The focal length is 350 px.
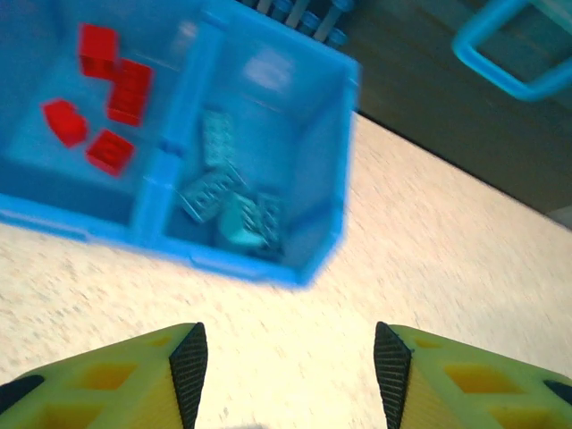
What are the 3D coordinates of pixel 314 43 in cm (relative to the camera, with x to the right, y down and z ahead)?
(2.9, -17.4, 35.3)

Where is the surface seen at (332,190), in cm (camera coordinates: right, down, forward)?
(4.2, -2.1, 31.4)

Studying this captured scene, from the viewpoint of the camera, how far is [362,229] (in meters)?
0.447

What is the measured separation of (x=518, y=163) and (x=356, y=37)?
0.318m

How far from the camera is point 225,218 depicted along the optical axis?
0.348 metres

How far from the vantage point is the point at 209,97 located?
40.7cm

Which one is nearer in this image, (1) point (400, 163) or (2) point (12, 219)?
(2) point (12, 219)

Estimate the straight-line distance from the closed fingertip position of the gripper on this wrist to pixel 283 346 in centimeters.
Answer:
28.6

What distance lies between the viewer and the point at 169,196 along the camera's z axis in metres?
0.253

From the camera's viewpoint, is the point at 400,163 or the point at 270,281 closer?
the point at 270,281

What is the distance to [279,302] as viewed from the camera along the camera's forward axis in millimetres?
372

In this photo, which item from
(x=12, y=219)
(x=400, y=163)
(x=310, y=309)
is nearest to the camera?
(x=12, y=219)

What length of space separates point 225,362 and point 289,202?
0.597 feet

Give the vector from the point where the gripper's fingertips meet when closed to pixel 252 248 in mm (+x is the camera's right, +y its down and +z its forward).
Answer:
(-35, 1, 256)

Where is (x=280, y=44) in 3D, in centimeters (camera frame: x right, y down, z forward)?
(-0.6, -17.2, 35.2)

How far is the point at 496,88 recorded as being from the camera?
419 millimetres

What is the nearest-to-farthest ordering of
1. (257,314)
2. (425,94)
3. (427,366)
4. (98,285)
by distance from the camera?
(427,366) < (98,285) < (257,314) < (425,94)

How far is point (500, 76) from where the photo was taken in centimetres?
40.4

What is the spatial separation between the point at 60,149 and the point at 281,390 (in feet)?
1.040

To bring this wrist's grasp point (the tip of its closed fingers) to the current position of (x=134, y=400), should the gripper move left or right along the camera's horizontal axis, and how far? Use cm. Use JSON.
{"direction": "left", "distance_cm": 2.6}

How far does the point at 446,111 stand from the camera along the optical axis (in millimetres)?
468

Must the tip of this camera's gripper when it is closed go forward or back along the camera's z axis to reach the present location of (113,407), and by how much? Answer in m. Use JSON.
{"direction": "back", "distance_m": 0.039}

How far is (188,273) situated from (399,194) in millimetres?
309

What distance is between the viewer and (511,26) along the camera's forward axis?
0.353 metres

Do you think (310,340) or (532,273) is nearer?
(310,340)

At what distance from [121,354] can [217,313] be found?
0.284 m

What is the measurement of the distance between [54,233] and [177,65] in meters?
0.226
